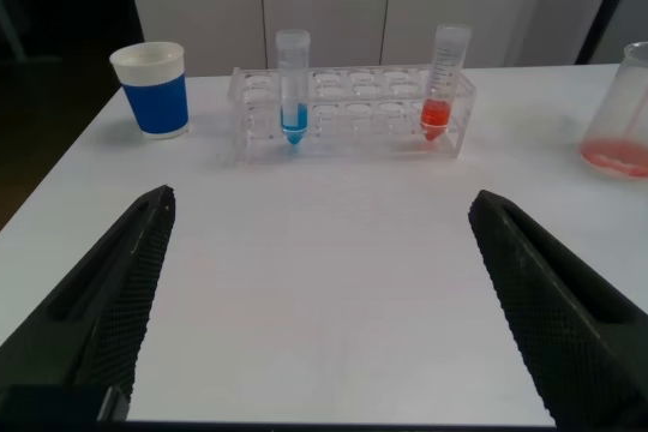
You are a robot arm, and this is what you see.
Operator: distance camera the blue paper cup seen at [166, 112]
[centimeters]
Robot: 44
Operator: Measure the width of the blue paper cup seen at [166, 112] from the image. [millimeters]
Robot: 62
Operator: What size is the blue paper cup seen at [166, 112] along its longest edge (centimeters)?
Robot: 11
